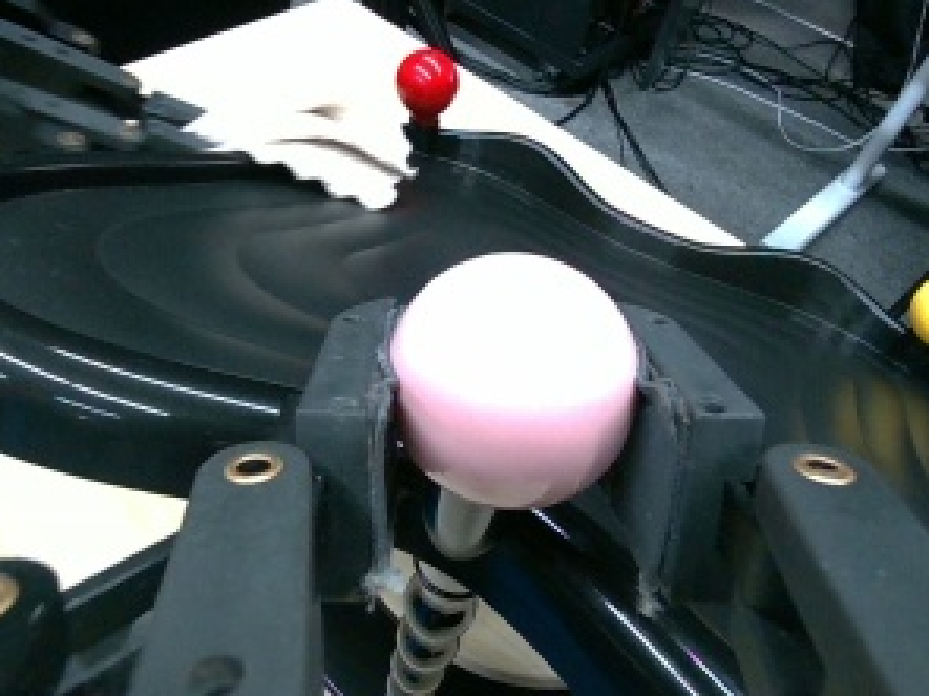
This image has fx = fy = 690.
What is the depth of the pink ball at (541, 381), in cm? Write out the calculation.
Real size ≈ 2.9 cm
Opposite edges: (398, 381), (634, 381)
Apparent size = 634 − 398 = 236 px
Depth = focal length × real size ÷ apparent size = 690 × 2.9 ÷ 236 = 8.5 cm
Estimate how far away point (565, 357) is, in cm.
7.9
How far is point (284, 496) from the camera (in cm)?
6.4
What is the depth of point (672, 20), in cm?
145.7
